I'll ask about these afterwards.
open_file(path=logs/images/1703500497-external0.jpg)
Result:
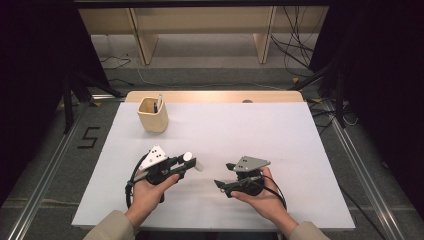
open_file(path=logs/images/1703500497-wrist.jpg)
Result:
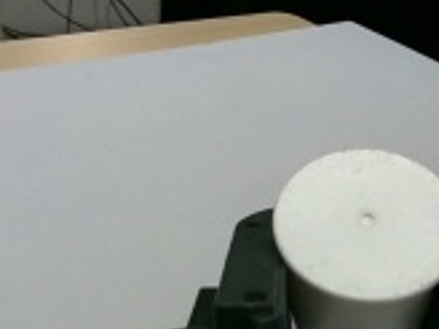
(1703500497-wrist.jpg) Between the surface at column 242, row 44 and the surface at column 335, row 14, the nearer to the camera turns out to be the surface at column 242, row 44.
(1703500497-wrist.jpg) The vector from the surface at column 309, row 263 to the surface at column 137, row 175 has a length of 10.4 inches.
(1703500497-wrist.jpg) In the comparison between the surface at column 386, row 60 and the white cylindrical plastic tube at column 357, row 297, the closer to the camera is the white cylindrical plastic tube at column 357, row 297.
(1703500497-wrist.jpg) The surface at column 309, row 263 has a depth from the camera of 3.3 inches.
